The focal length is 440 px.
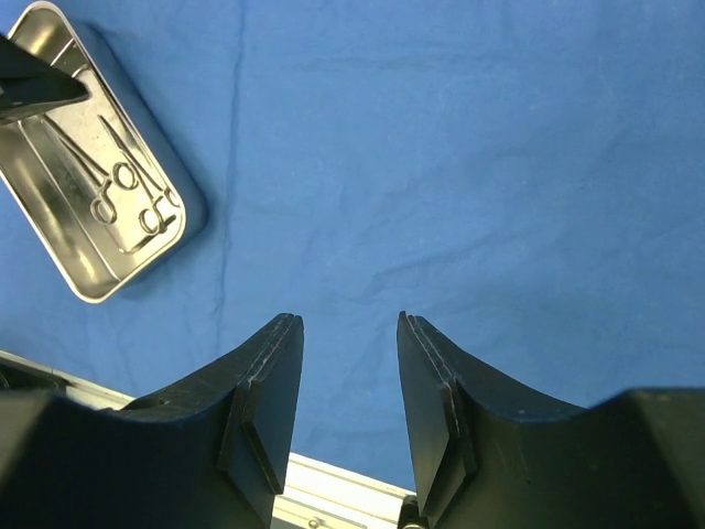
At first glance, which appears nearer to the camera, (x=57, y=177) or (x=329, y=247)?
(x=329, y=247)

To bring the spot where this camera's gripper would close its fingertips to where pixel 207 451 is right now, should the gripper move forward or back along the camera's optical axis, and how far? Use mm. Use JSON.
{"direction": "back", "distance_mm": 91}

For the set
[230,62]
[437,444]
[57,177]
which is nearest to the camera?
[437,444]

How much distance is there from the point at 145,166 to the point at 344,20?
226mm

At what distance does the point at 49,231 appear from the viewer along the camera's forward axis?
1.433ft

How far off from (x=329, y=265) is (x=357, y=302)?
39mm

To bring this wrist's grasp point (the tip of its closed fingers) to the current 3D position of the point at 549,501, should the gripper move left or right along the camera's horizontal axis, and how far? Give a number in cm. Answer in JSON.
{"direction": "right", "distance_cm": 2.5}

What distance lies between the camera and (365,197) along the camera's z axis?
13.73 inches

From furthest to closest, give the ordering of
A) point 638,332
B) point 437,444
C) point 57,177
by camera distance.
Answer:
point 57,177, point 638,332, point 437,444

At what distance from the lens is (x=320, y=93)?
13.56 inches

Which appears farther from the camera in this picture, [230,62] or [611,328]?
[230,62]

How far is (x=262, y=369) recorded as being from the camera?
0.09 m

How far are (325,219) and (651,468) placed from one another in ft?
1.11

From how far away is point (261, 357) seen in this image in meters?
0.10

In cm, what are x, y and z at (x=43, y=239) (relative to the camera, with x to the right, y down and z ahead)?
(-30.1, -2.3, 42.1)

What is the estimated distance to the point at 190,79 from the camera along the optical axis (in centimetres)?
37.8

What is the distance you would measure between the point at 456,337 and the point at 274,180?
20.0 cm

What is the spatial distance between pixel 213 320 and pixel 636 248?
0.36 m

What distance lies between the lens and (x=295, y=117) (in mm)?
354

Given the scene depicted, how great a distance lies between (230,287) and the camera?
1.328 feet

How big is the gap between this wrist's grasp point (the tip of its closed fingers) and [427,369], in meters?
0.06

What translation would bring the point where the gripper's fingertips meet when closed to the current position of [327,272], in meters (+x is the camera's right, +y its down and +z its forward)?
(-0.016, -0.010, 0.221)

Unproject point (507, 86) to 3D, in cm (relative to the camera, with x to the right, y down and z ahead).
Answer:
(11.0, -12.4, 30.3)

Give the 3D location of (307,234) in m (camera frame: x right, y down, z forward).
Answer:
(-0.036, -0.025, 0.370)

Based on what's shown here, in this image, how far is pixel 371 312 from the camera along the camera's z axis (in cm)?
36.5

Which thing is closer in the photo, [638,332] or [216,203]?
[638,332]

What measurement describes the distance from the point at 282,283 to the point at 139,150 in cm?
18.9
